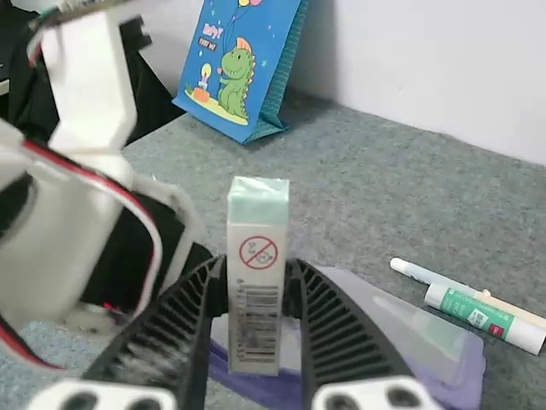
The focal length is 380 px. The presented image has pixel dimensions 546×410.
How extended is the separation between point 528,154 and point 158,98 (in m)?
0.63

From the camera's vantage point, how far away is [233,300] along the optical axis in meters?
0.12

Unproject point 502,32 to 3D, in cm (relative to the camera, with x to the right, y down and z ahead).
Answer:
(20.6, -16.1, 35.8)

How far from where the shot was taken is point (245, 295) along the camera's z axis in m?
0.12

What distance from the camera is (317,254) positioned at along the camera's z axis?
1.220 feet

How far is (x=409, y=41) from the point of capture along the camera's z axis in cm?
43.3

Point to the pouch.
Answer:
(401, 342)

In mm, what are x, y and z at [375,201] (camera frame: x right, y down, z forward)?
(102, -5, 416)

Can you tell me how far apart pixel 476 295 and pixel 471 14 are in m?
0.27

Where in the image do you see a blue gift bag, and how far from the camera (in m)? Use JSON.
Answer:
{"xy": [243, 64], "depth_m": 0.523}

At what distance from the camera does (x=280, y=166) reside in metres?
0.50

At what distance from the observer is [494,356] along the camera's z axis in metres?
0.27

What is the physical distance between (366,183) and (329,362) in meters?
0.37

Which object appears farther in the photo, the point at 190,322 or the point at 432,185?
the point at 432,185

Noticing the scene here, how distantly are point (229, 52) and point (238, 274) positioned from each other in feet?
1.60

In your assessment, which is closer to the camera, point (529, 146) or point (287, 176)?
point (529, 146)

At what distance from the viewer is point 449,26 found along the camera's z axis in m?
0.39

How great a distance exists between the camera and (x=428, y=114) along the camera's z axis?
0.46 m

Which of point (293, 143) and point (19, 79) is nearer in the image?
point (293, 143)
